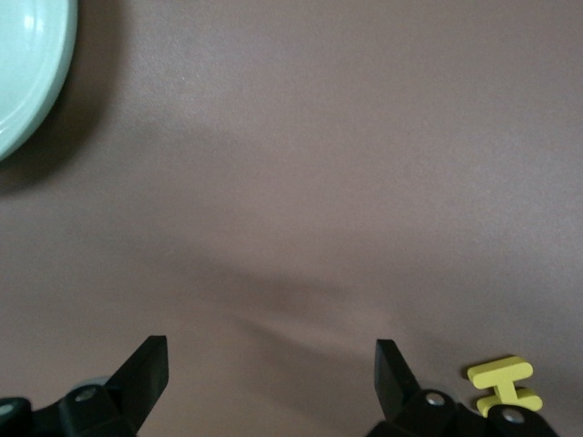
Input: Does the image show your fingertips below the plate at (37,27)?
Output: Yes.
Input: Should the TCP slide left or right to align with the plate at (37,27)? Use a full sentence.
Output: Relative to my fingers, the plate at (37,27) is on my left.
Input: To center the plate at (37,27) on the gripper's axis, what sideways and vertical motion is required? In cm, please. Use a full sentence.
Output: The in-plane displacement from the gripper axis to the plate at (37,27) amounts to 12.4cm to the left and 16.2cm up.
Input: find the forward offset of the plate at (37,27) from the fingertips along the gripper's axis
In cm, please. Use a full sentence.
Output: The forward offset of the plate at (37,27) from the gripper's fingertips along the gripper's axis is 3.4cm.
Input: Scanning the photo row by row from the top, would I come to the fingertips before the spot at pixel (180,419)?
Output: Yes.
